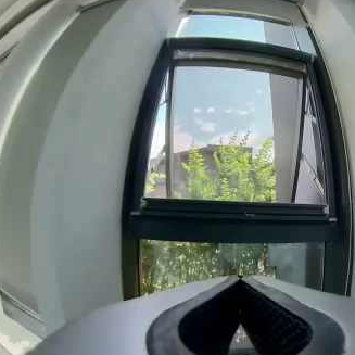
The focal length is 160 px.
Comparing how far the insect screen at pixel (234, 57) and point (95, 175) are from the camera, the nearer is point (95, 175).
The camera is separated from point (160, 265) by 25.2in.
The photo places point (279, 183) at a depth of 28.0in.
